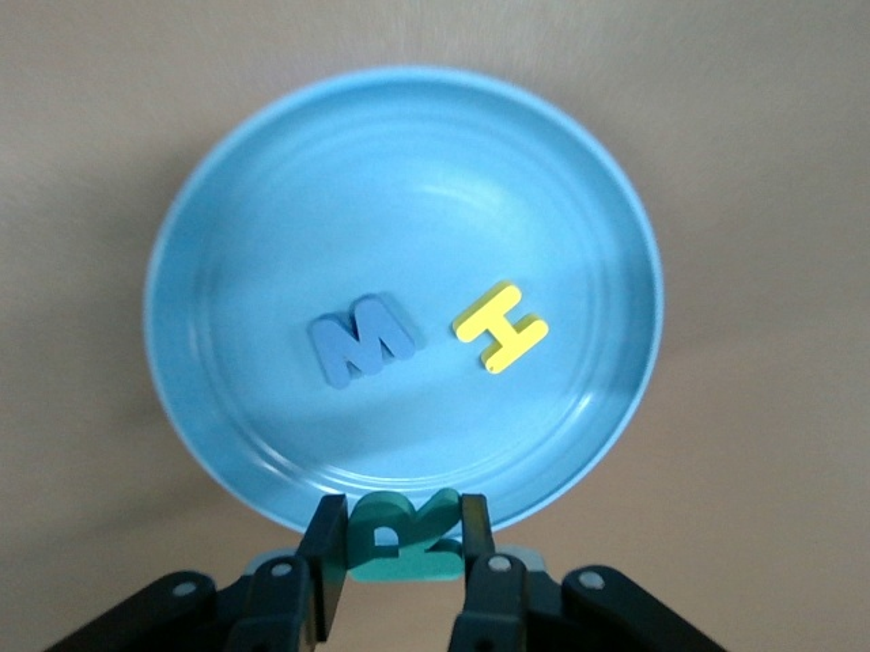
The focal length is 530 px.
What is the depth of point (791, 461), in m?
0.283
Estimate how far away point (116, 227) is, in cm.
19.6
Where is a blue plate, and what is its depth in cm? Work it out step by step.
Position in the image: (412, 189)
Endpoints: (145, 302), (662, 295)
Size in the image = √((662 − 145)² + (302 − 295)²) = 517 px
Physical size ≈ 19.2 cm
Distance from the camera = focal length × physical size / size in the image = 530 × 19.2 / 517 = 19.7 cm
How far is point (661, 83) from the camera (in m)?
0.201
